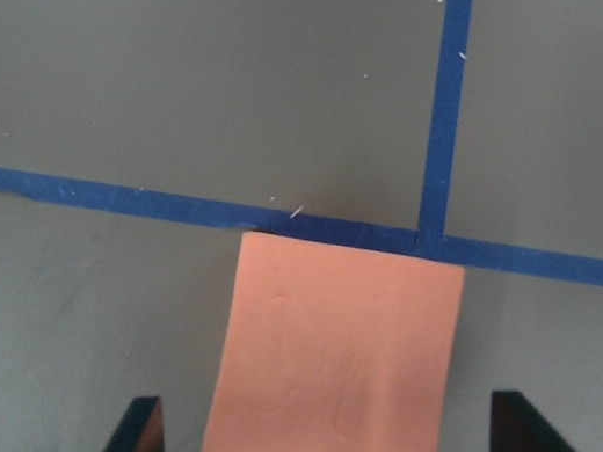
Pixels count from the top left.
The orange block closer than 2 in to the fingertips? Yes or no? yes
